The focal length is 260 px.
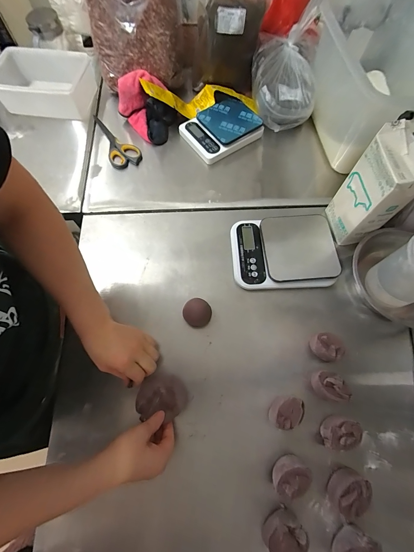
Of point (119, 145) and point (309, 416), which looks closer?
point (309, 416)

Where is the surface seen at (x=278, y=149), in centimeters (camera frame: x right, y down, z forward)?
(18.1, -31.9, 65.4)

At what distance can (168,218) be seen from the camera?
1.864 ft

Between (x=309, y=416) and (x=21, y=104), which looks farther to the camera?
(x=21, y=104)

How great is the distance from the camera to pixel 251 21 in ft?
1.876

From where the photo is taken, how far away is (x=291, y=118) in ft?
2.021

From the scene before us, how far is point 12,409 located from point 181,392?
0.785 ft

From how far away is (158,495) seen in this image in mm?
392

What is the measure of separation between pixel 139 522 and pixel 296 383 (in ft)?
1.038

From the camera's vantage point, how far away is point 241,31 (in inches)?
22.86

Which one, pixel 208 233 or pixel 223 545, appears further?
pixel 208 233

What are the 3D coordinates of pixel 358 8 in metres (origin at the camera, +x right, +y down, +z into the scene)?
(0.322, -0.567, 0.548)

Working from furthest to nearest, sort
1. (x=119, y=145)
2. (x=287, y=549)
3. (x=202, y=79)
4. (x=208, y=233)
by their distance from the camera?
(x=202, y=79) → (x=119, y=145) → (x=208, y=233) → (x=287, y=549)

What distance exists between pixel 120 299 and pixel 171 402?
209 millimetres

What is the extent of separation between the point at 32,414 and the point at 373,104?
0.762 meters

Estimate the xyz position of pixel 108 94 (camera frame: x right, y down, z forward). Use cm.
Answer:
(-26.8, -49.5, 70.8)

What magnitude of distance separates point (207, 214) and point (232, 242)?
9.0 centimetres

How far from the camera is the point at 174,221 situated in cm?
56.7

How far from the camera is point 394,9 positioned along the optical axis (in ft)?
1.896

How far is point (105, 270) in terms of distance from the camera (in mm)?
521

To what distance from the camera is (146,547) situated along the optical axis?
369mm

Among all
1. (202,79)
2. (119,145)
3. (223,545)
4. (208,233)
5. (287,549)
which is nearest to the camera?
(287,549)

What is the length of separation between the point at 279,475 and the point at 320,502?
0.273 feet
